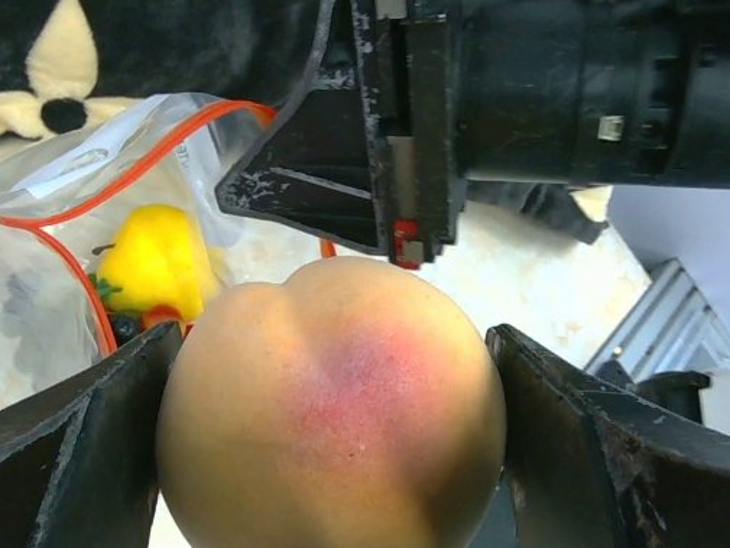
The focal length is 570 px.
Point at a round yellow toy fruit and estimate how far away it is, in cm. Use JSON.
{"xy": [333, 421], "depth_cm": 9.9}
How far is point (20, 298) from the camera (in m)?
0.372
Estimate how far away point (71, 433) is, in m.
0.087
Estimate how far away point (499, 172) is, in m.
0.171
